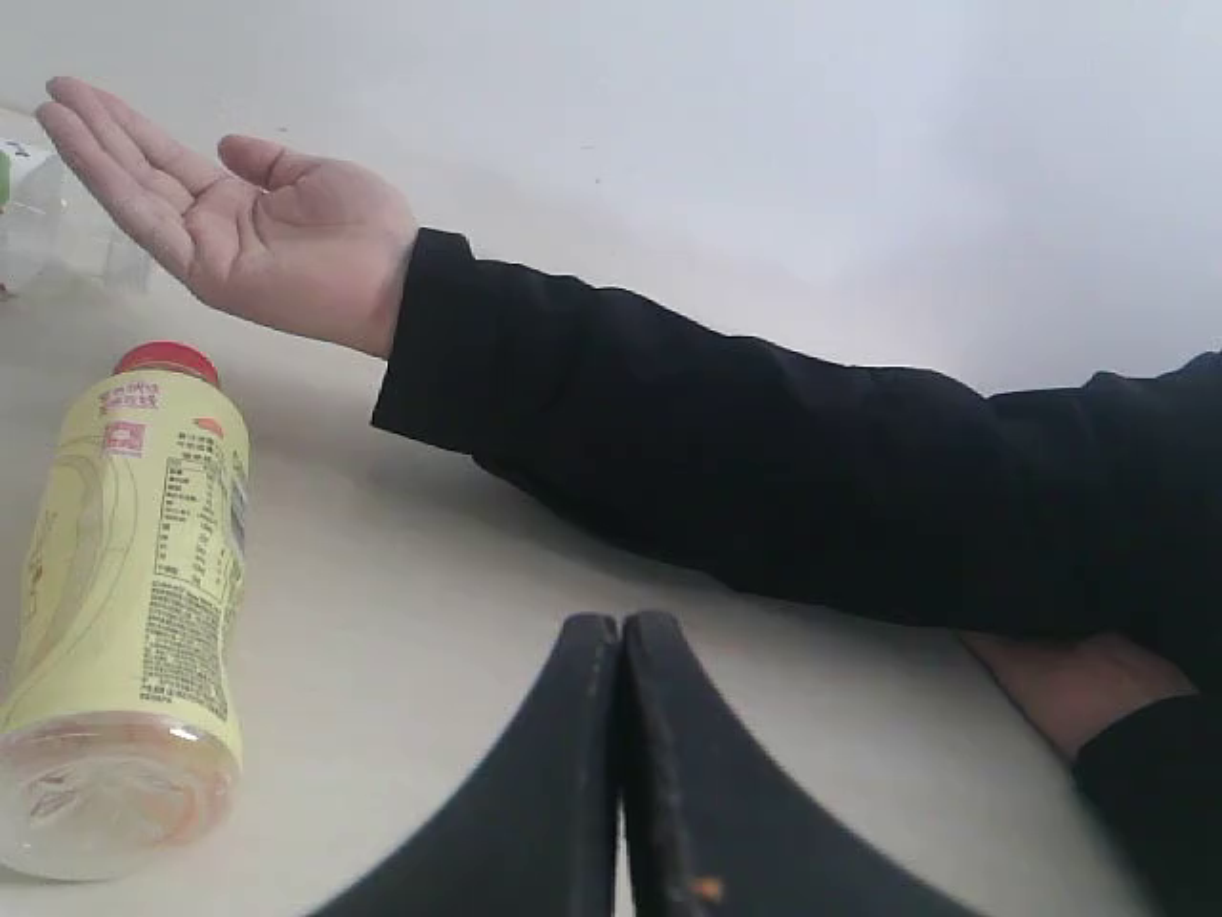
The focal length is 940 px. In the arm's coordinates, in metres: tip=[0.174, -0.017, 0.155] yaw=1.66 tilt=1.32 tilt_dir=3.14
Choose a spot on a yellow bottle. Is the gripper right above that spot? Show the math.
Yellow bottle: at (134, 572)
Spot straight below the gripper: below the picture
Error right in the picture ~ -0.093 m
Error up in the picture ~ 0.116 m
Picture right, in the arm's axes = (cos(yaw), sin(yaw)) = (cos(1.66), sin(1.66)) = (-0.089, 0.996)
Picture up, in the arm's axes = (-sin(yaw), cos(yaw)) = (-0.996, -0.089)
Move = error right * picture right + error up * picture up = -0.093 * (-0.089, 0.996) + 0.116 * (-0.996, -0.089) = (-0.107, -0.103) m
New position = tip + move = (0.174, -0.017) + (-0.107, -0.103) = (0.067, -0.120) m
Length of the move = sqrt((-0.107)**2 + (-0.103)**2) = 0.149 m
Lined up (within 0.02 m)? 0.149 >= 0.02, so no
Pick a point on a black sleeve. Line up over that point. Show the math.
Black sleeve: at (764, 459)
Spot straight below the gripper: below the picture
Error right in the picture ~ 0.109 m
Error up in the picture ~ 0.226 m
Picture right, in the arm's axes = (cos(yaw), sin(yaw)) = (cos(1.66), sin(1.66)) = (-0.089, 0.996)
Picture up, in the arm's axes = (-sin(yaw), cos(yaw)) = (-0.996, -0.089)
Move = error right * picture right + error up * picture up = 0.109 * (-0.089, 0.996) + 0.226 * (-0.996, -0.089) = (-0.235, 0.088) m
New position = tip + move = (0.174, -0.017) + (-0.235, 0.088) = (-0.061, 0.071) m
Length of the move = sqrt((-0.235)**2 + 0.088**2) = 0.251 m
Lined up before moving (within 0.02 m)? 0.251 >= 0.02, so no
